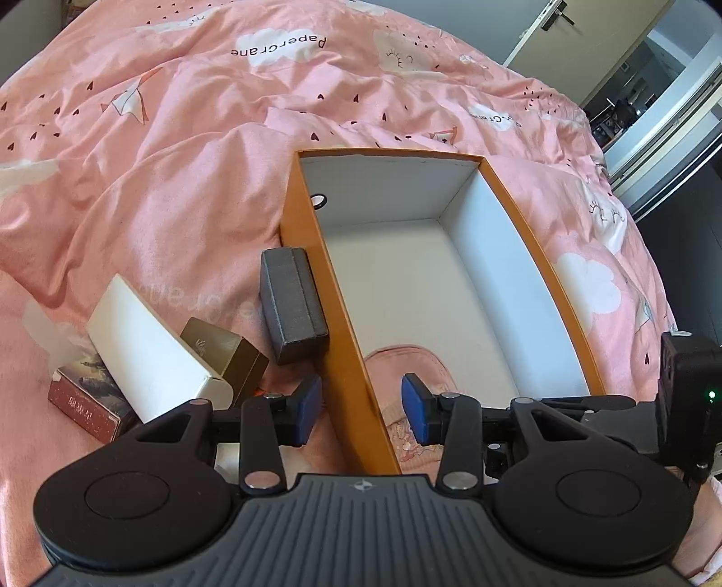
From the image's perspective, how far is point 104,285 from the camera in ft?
0.755

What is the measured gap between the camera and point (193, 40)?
0.396m

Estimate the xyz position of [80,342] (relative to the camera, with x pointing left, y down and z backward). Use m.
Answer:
(0.239, 0.034, -0.209)

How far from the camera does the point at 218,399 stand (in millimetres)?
177

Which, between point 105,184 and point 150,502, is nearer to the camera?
point 150,502

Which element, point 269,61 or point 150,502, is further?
point 269,61

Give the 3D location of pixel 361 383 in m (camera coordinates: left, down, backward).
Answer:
(0.001, 0.049, -0.201)

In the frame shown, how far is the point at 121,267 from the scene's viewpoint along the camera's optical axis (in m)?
0.240

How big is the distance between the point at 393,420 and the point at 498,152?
577mm

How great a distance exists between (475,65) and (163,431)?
114.5cm

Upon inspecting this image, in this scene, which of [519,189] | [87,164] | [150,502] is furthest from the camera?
[519,189]

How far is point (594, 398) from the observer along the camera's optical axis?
206mm

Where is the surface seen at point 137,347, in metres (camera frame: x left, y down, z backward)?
(0.152, 0.031, -0.190)

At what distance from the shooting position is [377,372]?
0.268 m

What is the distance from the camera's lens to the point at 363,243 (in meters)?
0.376

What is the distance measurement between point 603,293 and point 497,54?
1.984 meters

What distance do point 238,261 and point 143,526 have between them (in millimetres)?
276

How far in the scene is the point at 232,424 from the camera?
8.6 cm

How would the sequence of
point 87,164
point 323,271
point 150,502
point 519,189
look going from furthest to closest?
point 519,189 → point 87,164 → point 323,271 → point 150,502

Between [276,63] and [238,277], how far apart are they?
1.347ft

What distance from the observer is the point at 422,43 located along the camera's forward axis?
2.300 ft

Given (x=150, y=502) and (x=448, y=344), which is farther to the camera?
(x=448, y=344)

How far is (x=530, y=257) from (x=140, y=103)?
0.505 metres
